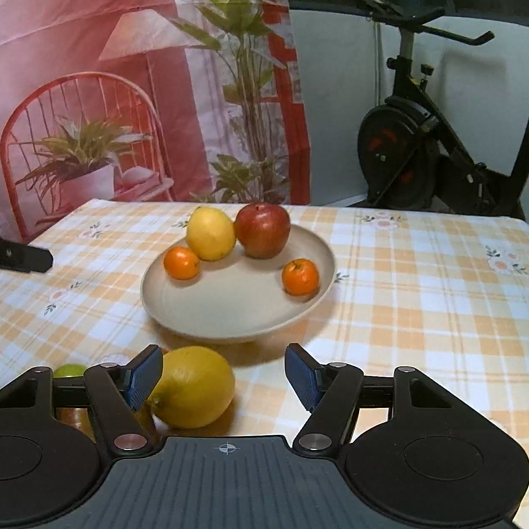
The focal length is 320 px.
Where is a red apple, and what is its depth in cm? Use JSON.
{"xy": [262, 226], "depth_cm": 31.6}
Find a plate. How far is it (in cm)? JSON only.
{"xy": [236, 300], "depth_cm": 30.4}
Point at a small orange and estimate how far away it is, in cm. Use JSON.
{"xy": [300, 273], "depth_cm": 27.7}
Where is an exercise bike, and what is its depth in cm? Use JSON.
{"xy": [414, 157], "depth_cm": 100.3}
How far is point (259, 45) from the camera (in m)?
0.73
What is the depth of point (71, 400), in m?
0.08
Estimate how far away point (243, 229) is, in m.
0.33
